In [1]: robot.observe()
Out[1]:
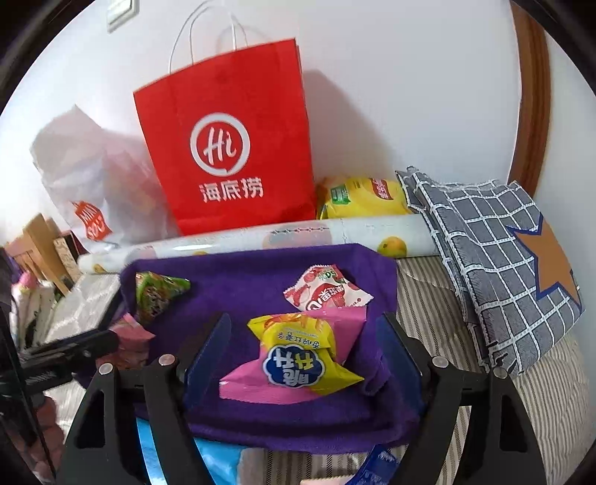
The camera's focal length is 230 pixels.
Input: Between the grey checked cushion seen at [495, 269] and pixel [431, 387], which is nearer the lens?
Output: Pixel [431, 387].
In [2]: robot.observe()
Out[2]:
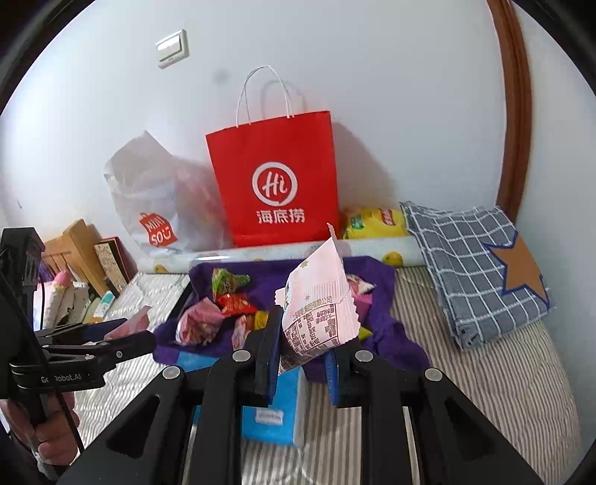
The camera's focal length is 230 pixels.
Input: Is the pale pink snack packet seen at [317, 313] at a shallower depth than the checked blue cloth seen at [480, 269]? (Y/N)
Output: Y.
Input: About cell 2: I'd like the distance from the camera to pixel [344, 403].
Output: ~2.5 inches.
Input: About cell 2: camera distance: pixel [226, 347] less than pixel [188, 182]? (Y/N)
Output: Y.
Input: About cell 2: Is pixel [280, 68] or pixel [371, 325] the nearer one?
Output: Pixel [371, 325].
